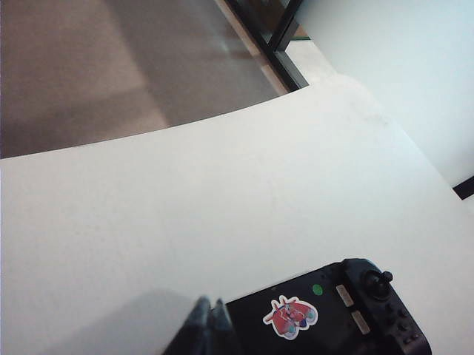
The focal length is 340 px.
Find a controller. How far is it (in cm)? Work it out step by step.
Position in the image: (341, 308)
Edge pixels: (227, 306), (404, 306)
Span in pixels = 404 - 227 = 177 px
Actual span ≈ 16.9 cm
Depth = focal length × actual span / span in pixels = 340 × 16.9 / 177 = 32.5 cm
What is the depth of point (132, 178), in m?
0.32
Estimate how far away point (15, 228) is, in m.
0.26
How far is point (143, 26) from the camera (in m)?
1.47
